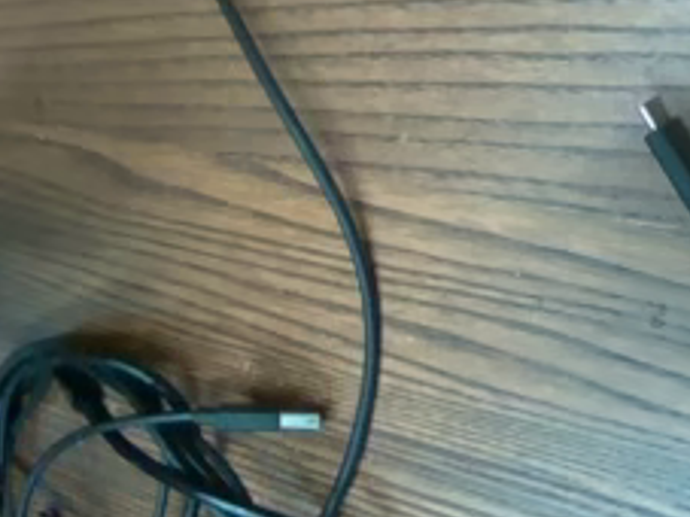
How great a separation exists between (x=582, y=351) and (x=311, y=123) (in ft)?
0.317

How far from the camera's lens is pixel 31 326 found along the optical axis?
14.01 inches

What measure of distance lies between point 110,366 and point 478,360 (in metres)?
0.128

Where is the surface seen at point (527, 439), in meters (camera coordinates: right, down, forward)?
(0.049, 0.048, 0.266)

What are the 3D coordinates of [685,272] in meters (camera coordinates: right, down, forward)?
(0.081, 0.003, 0.234)

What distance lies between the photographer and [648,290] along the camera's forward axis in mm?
240

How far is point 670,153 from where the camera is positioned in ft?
0.744

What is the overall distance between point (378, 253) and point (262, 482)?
0.090 m

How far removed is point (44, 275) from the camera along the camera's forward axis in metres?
0.347

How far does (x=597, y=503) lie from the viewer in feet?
0.854

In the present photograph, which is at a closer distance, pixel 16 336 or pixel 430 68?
pixel 430 68

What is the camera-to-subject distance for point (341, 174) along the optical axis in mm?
276

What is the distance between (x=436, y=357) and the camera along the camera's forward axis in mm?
275

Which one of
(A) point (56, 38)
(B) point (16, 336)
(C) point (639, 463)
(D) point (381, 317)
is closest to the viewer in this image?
(C) point (639, 463)

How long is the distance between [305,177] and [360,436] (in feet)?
0.253

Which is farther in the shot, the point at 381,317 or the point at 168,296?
the point at 168,296

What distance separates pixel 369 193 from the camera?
273mm

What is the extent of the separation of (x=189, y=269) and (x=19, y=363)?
88mm

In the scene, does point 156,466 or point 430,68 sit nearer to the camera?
point 430,68

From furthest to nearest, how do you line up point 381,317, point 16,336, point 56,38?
point 16,336
point 56,38
point 381,317

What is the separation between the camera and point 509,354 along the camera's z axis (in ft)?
0.863

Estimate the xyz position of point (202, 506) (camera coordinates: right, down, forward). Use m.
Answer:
(-0.047, 0.081, 0.329)
